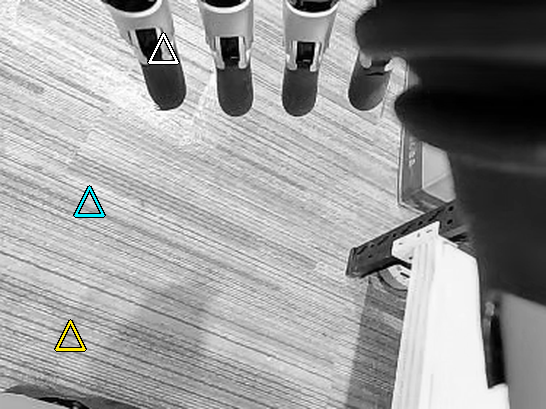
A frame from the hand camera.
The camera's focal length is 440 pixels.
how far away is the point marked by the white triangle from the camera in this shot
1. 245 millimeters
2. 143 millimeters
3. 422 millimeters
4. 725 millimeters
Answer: 2
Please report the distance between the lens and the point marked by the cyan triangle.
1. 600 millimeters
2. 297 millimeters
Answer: 1
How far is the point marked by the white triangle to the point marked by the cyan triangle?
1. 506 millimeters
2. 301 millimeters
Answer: 1
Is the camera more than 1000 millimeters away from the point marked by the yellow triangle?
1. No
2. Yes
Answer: 1
